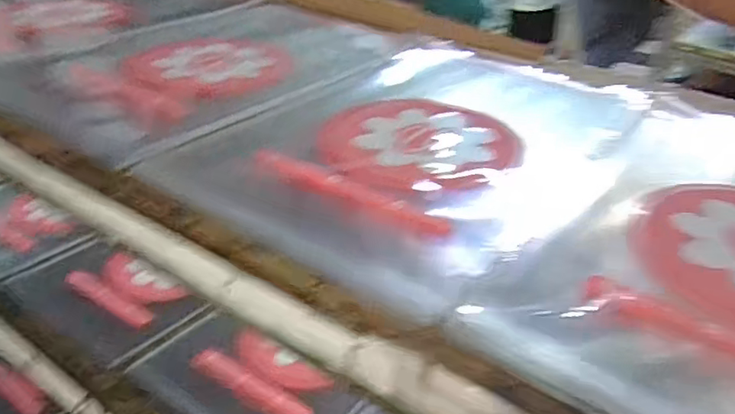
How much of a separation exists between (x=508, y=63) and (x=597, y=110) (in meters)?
0.14

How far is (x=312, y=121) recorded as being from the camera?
503 millimetres

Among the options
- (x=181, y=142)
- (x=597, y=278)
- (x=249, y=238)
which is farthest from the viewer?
(x=181, y=142)

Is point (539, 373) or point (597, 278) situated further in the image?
point (597, 278)

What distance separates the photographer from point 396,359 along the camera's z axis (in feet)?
0.91

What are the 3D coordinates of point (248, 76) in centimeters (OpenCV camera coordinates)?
(-11.5, -12.7, 58.4)

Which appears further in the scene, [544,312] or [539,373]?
[544,312]

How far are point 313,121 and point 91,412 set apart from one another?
0.42 m

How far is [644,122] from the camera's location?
0.51 meters

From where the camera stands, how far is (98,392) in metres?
0.67

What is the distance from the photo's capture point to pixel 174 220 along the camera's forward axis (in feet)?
1.25

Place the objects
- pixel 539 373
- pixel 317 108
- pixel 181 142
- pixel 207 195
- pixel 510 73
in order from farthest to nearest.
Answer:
1. pixel 510 73
2. pixel 317 108
3. pixel 181 142
4. pixel 207 195
5. pixel 539 373

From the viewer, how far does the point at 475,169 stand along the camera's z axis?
0.44 meters

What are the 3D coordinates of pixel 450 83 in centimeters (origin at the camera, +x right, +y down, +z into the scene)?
(8.5, -12.5, 59.7)

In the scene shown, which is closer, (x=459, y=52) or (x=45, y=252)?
(x=459, y=52)

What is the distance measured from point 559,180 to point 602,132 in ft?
0.40

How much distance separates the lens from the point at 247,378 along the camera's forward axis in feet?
2.32

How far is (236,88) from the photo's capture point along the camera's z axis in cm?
55.6

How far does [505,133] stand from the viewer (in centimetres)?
48.4

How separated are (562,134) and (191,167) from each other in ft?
1.03

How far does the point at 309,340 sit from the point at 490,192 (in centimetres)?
18.1

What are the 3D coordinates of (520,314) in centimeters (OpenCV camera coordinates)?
(8.2, 5.7, 30.8)

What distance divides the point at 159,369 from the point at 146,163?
372 millimetres
